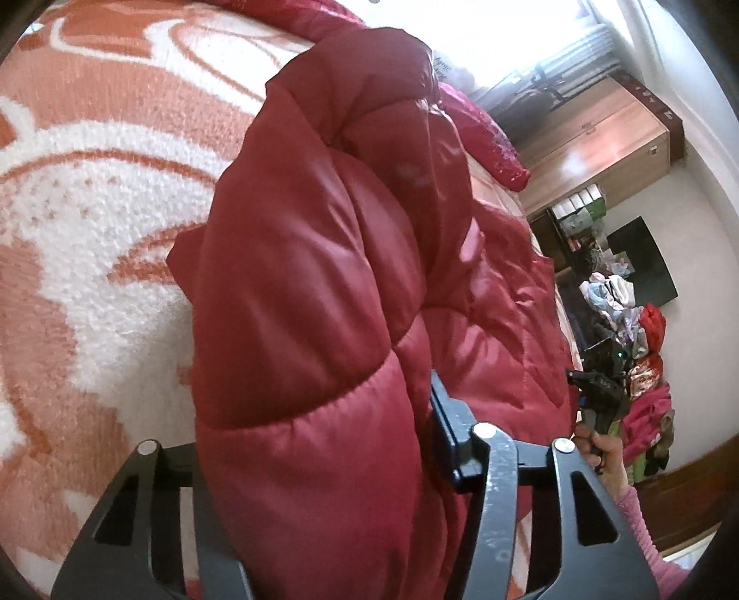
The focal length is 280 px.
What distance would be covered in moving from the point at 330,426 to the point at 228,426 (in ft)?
0.088

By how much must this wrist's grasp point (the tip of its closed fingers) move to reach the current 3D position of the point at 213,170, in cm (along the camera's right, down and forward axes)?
(-11.4, -14.2, 6.2)

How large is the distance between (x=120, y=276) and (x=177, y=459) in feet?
0.394

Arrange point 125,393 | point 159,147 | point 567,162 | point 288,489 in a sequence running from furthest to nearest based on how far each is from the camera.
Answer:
point 567,162
point 159,147
point 125,393
point 288,489

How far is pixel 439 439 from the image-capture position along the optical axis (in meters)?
0.083

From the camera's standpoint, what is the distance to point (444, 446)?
0.078 metres

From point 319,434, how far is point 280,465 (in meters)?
0.013

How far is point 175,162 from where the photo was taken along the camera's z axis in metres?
0.171

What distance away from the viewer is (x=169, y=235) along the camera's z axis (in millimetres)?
154

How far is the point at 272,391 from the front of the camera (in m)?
0.066

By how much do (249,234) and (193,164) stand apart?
0.167 metres

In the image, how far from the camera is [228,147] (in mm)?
210

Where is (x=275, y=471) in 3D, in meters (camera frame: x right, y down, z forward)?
(-0.020, 0.042, 0.060)

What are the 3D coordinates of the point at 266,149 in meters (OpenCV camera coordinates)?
(-0.032, -0.056, 0.089)

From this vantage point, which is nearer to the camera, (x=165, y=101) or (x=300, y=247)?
(x=300, y=247)

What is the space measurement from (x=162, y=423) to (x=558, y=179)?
7.881 ft

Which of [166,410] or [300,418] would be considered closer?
[300,418]

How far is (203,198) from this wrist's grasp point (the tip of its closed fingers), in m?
0.164

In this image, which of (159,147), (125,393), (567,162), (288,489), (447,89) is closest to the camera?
(288,489)

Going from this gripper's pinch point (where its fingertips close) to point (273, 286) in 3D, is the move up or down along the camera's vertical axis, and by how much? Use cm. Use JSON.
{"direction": "up", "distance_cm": 3.9}

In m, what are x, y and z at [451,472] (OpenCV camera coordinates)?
(0.027, 0.048, 0.067)

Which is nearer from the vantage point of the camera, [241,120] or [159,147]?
[159,147]

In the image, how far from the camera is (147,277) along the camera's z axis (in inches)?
5.35

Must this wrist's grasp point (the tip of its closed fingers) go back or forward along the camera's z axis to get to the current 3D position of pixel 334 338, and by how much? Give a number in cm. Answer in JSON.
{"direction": "back", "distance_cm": 5.8}

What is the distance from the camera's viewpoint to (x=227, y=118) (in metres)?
0.220

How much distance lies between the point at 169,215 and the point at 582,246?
2.145 metres

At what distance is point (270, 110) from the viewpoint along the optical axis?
94 mm
